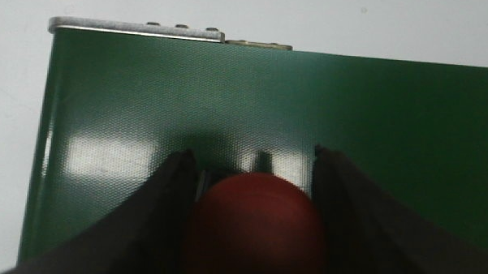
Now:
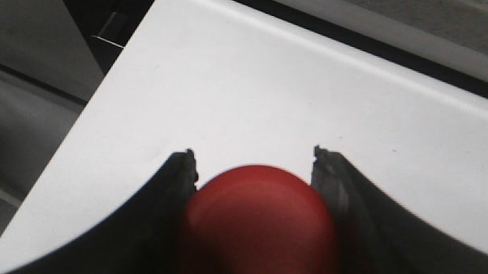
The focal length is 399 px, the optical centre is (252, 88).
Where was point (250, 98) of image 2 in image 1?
out of view
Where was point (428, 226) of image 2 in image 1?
on the gripper
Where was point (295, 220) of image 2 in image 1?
moved
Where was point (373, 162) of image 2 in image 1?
out of view
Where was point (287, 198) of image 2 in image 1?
moved
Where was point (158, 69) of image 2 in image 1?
out of view
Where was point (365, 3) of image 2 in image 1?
out of view
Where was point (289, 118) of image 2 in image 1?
out of view
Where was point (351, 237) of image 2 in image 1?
on the gripper
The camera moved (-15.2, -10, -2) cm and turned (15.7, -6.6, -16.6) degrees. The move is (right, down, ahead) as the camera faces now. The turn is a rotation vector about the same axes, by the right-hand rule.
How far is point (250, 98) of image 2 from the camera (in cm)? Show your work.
Match in image 1: out of view, so can't triangulate
Depth ~ 32.5 cm
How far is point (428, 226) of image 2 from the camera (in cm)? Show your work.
Match in image 1: it moves with the camera, so can't triangulate
Depth ~ 7.3 cm
